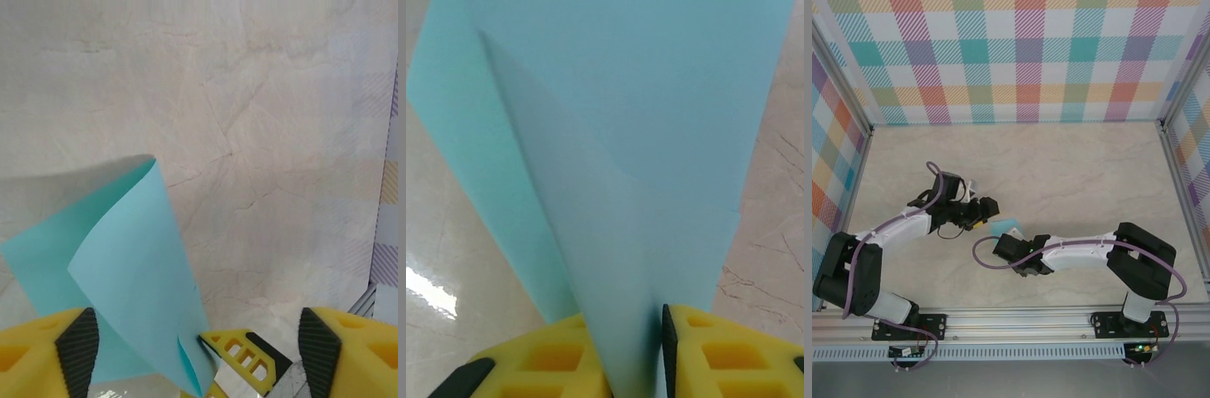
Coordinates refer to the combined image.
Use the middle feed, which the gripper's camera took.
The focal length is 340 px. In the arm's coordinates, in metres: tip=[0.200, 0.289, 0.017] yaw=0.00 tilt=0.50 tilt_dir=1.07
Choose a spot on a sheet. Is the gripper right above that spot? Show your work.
Sheet: at (624, 114)
Spot straight below the gripper: (642, 322)
Gap right in the image: about -0.004 m
Gap up in the image: about 0.056 m
Image right, in the arm's axes = (cos(yaw), sin(yaw)) = (cos(0.00), sin(0.00)) = (1.000, 0.000)
Image up, in the arm's axes = (-sin(yaw), cos(yaw)) = (0.000, 1.000)
Move = gap right * image right + gap up * image up = -0.004 * (1.000, 0.000) + 0.056 * (0.000, 1.000) = (-0.004, 0.056) m
Target = tip + move = (0.200, 0.289) + (-0.004, 0.056) = (0.196, 0.345) m
Distance to move = sqrt((-0.004)^2 + 0.056^2) = 0.056 m
Lined up (within 0.02 m)? 0.056 >= 0.02, so no
